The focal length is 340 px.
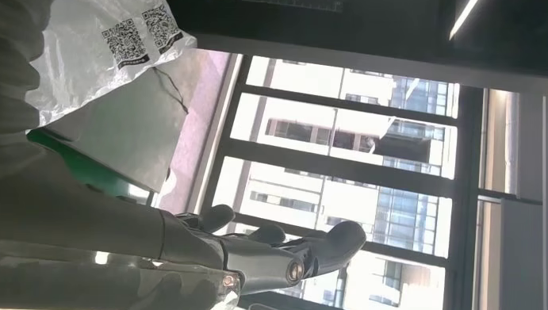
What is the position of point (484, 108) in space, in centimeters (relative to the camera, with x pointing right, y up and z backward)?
(180.7, 40.4, -291.4)

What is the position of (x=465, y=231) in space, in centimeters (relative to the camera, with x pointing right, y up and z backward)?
(149.3, -59.4, -267.3)

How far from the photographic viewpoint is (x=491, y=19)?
354 millimetres

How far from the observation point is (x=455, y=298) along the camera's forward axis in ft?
8.384

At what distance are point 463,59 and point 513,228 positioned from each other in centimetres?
259.4

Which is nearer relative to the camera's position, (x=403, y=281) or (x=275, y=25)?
(x=275, y=25)

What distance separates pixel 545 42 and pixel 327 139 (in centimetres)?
272.6

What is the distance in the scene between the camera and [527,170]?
2.452m

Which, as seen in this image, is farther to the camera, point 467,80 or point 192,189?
point 192,189

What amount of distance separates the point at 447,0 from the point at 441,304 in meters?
2.757

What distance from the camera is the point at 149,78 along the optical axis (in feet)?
1.959

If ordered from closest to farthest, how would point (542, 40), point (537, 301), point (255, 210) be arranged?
point (542, 40), point (537, 301), point (255, 210)

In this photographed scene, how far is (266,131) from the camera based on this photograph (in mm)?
3134

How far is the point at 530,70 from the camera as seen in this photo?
34.1 centimetres

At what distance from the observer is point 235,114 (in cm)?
314.0

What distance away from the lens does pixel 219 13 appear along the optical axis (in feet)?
1.295

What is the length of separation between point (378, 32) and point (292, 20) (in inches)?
3.80

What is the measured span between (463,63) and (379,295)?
2.656 metres

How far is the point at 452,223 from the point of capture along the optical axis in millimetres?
2708

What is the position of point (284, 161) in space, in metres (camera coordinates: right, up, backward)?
(0.091, -0.054, -3.052)

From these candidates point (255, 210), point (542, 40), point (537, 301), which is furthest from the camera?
point (255, 210)

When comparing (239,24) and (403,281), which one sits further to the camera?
(403,281)

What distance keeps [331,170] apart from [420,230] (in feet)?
2.787
